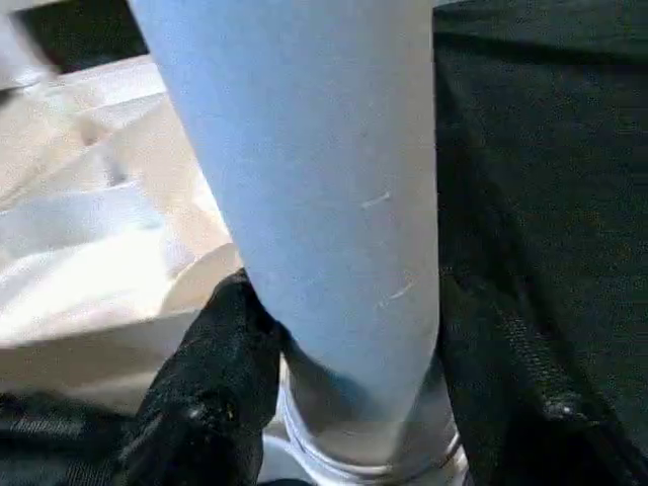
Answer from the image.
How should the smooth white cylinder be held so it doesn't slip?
Grip it firmly from both sides
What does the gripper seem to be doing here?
It seems to be gripping or lining up with a long white cylindrical piece.
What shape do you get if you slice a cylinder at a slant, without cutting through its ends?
An ellipse
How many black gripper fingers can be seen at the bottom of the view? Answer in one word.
Two
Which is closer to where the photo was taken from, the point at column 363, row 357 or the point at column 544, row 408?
The point at column 544, row 408
